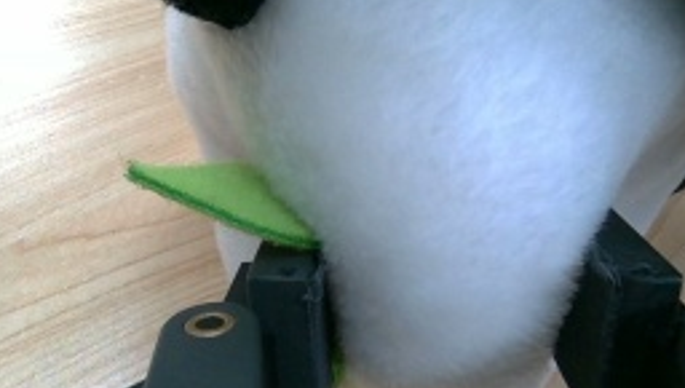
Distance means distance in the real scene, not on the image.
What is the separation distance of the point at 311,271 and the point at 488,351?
2.8 cm

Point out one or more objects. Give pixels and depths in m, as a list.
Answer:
- plush toy (440, 169): 0.086 m

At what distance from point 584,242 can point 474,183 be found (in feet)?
0.058

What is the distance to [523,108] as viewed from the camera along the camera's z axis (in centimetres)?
8.3

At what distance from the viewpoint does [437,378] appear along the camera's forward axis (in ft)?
0.278

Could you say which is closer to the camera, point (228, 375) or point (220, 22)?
point (228, 375)

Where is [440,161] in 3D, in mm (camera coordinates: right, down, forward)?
(15, -5, 85)

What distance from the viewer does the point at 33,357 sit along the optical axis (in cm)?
13.2

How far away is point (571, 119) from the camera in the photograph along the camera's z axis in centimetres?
8.4

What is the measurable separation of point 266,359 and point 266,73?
1.79 inches

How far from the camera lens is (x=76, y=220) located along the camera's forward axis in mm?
157

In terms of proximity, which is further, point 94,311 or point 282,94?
point 94,311

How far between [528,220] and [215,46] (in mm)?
60

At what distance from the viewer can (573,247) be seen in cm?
7.6

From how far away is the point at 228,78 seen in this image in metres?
0.104

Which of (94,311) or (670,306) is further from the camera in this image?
(94,311)

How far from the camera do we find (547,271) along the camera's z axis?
3.01 inches

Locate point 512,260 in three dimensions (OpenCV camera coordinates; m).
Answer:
(0.027, 0.010, 0.089)
